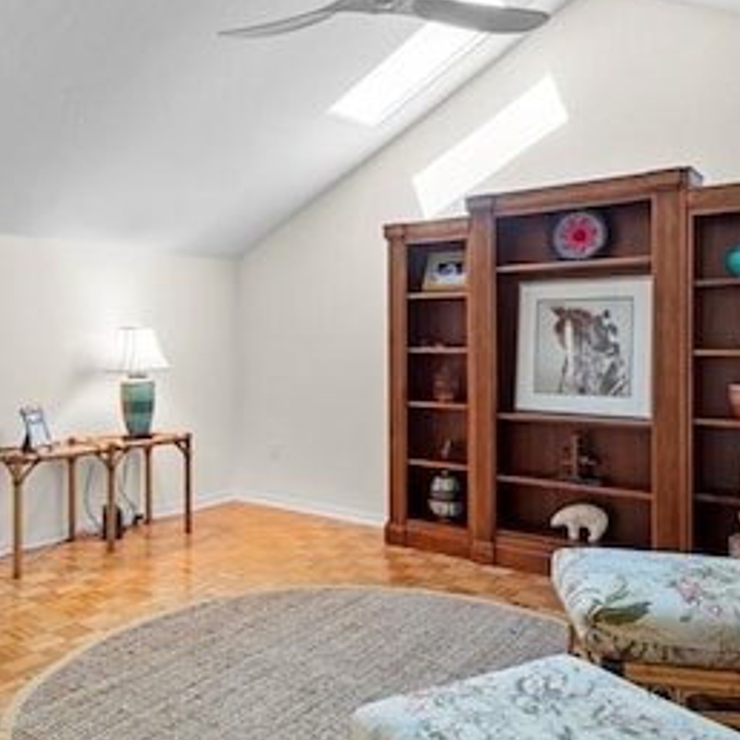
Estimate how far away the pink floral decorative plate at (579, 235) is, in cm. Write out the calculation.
Edge pixels: (549, 235), (609, 235)
Actual size ≈ 30.2 cm
Size in the image = 609 - 549 = 60 px
Focal length ≈ 720 px
Distance from the camera = focal length · actual size / size in the image = 720 · 30.2 / 60 = 362.4 cm
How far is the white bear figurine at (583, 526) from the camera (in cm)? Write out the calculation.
Edge pixels: (549, 523), (609, 523)
Actual size ≈ 29.6 cm
Size in the image = 609 - 549 = 60 px
Distance from the camera = focal length · actual size / size in the image = 720 · 29.6 / 60 = 355.2 cm
